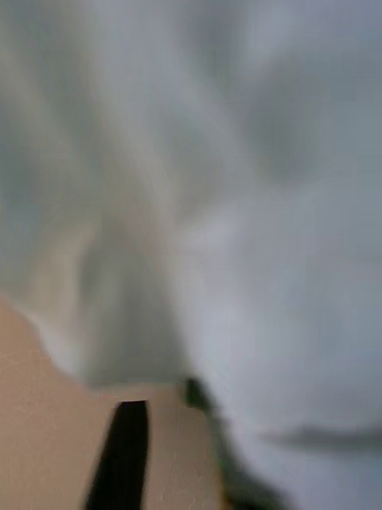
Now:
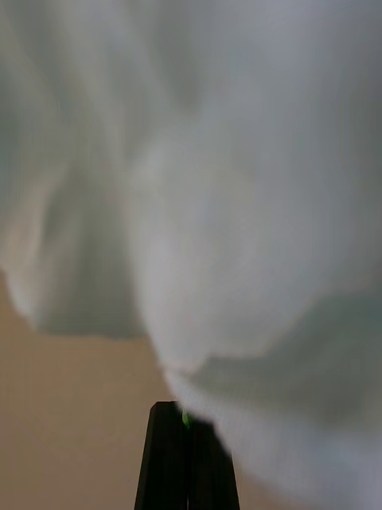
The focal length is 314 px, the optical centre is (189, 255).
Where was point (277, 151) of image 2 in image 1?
out of view
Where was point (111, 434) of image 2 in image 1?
out of view
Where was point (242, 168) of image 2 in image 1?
out of view
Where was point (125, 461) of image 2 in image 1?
out of view
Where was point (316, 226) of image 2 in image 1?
out of view
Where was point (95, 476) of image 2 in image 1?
out of view
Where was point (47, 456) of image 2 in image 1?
out of view
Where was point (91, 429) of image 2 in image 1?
out of view
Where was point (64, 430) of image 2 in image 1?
out of view
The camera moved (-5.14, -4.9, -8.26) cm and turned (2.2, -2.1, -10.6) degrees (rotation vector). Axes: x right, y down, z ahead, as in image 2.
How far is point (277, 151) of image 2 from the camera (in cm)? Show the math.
In image 1: out of view, so can't triangulate
Estimated depth ~ 15.4 cm
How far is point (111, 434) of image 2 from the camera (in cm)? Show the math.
In image 1: out of view, so can't triangulate
Estimated depth ~ 20.9 cm
